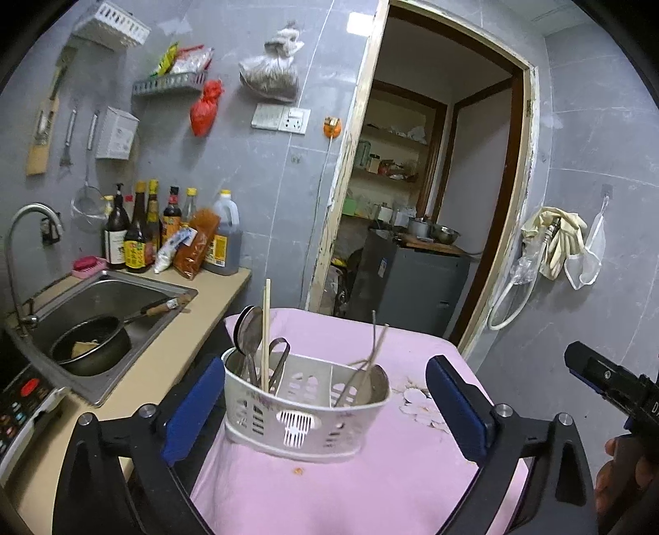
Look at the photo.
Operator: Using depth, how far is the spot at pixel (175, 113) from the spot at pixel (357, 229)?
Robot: 1.686 m
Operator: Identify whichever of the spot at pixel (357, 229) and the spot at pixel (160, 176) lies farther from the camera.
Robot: the spot at pixel (357, 229)
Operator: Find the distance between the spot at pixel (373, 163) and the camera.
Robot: 1.876 m
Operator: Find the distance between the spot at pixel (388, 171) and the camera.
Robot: 1.897 m
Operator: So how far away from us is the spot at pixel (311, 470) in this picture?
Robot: 0.260 m
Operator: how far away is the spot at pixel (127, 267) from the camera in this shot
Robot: 0.584 m
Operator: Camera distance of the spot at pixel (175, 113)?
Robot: 0.599 m
